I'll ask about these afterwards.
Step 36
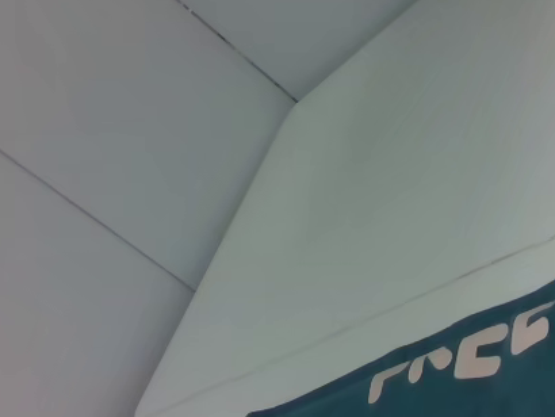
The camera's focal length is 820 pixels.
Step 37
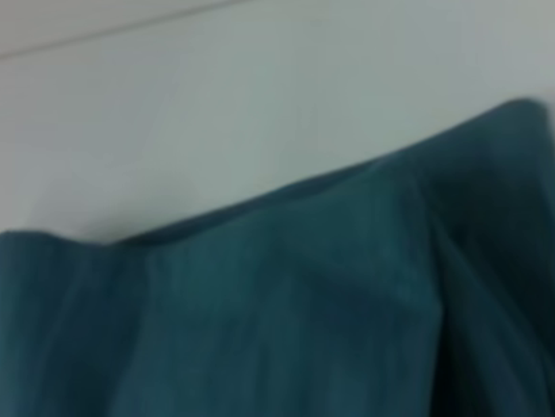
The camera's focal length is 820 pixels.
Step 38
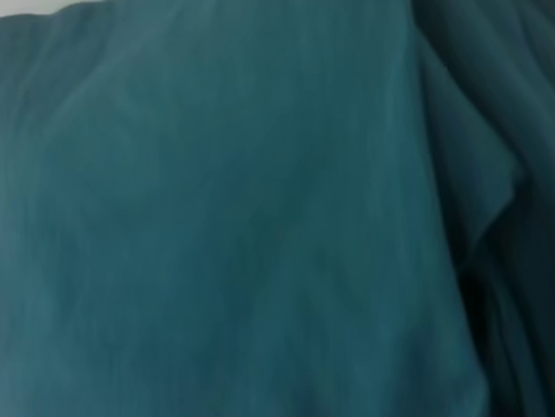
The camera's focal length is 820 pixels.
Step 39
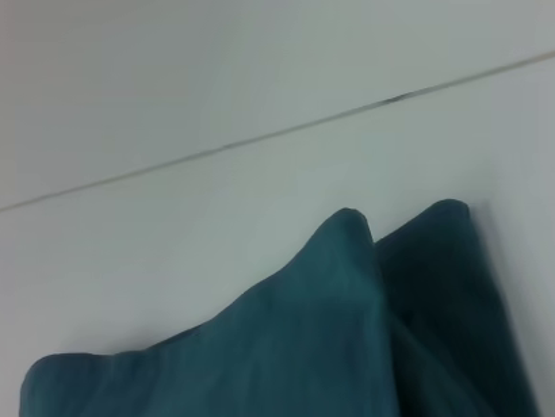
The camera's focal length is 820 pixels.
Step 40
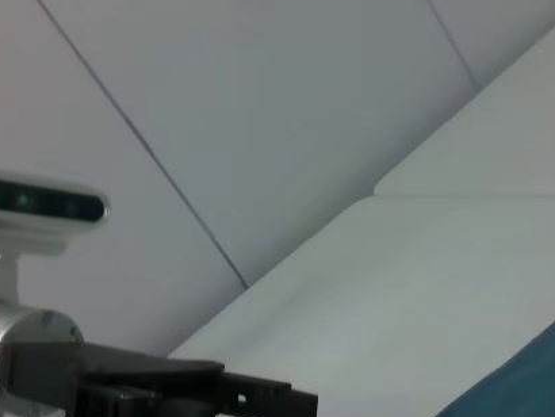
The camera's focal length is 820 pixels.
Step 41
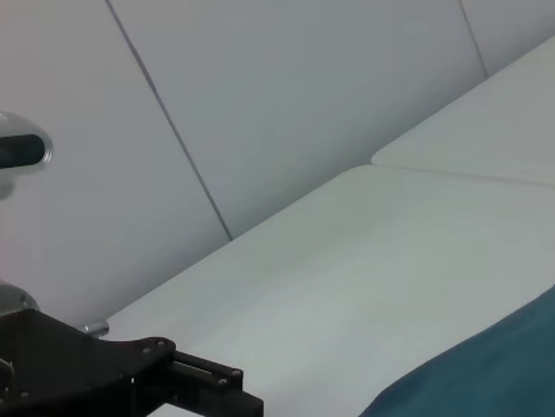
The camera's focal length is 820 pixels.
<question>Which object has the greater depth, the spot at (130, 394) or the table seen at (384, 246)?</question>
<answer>the table seen at (384, 246)</answer>
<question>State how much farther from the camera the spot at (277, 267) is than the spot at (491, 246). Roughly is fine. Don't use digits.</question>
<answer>one hundred fifty-one millimetres</answer>
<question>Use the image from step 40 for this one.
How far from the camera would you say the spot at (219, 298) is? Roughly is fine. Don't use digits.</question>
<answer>nine hundred one millimetres</answer>
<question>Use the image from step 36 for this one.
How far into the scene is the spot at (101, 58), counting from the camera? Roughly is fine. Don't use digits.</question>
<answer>one thousand one hundred fifty-three millimetres</answer>
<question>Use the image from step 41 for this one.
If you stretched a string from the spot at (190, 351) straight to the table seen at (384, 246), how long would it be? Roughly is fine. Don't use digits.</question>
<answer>one hundred eighty-six millimetres</answer>
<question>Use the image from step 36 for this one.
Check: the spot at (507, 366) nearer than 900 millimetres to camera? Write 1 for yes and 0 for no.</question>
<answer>1</answer>
